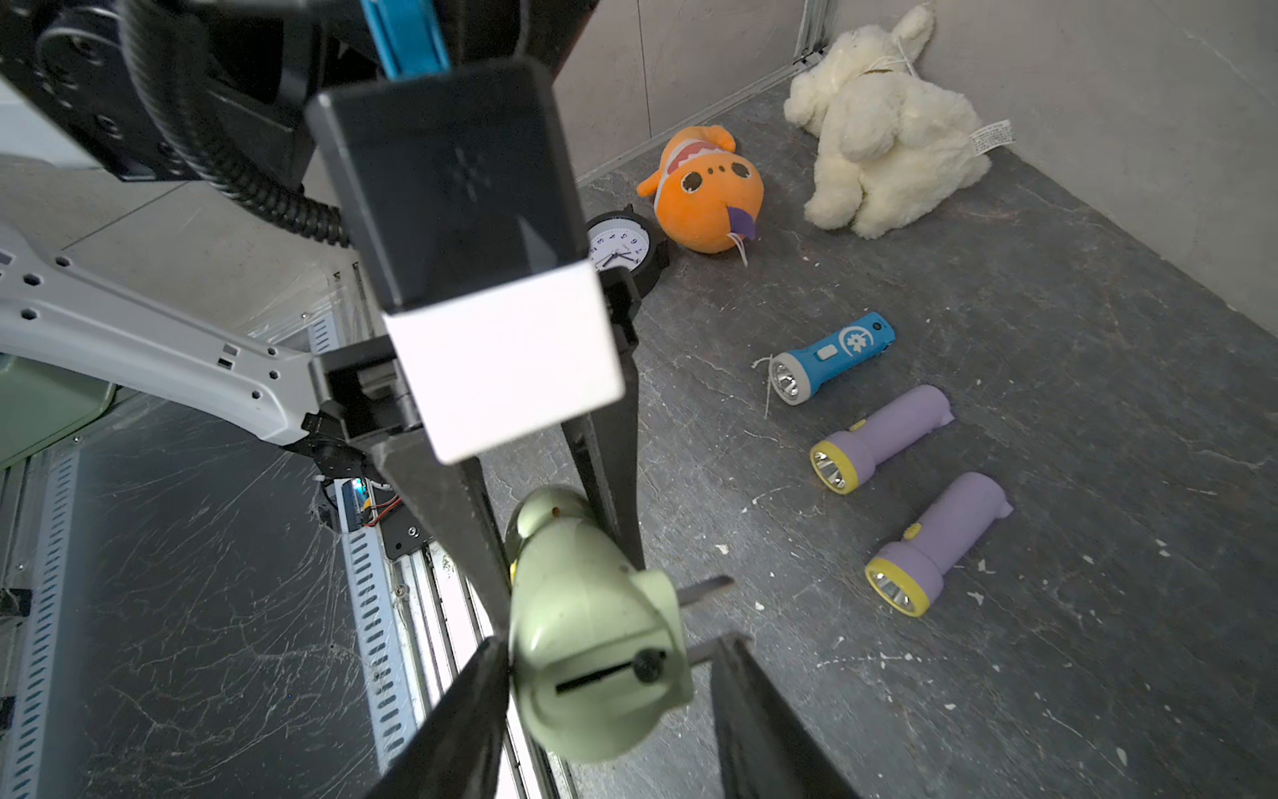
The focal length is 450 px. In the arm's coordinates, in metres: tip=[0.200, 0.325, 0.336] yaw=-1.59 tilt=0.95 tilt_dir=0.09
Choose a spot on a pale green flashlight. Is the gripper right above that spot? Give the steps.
Pale green flashlight: pixel (594, 623)
Spot straight below the gripper: (618, 655)
Offset right in the picture ~ -0.005 m
Offset up in the picture ~ 0.006 m
Picture right, in the arm's axes = (cos(yaw), sin(yaw)) = (cos(-1.59), sin(-1.59)) = (-0.019, -1.000)
Picture up, in the arm's axes = (-sin(yaw), cos(yaw)) = (1.000, -0.019)
Move = offset right * picture right + offset up * picture up = -0.005 * (-0.019, -1.000) + 0.006 * (1.000, -0.019) = (0.006, 0.005) m
New position = tip + move = (0.200, 0.325) + (0.006, 0.005) = (0.206, 0.330) m
Distance to move = sqrt(0.006**2 + 0.005**2) = 0.008 m
Lined up (within 0.02 m)? 0.008 < 0.02, so yes
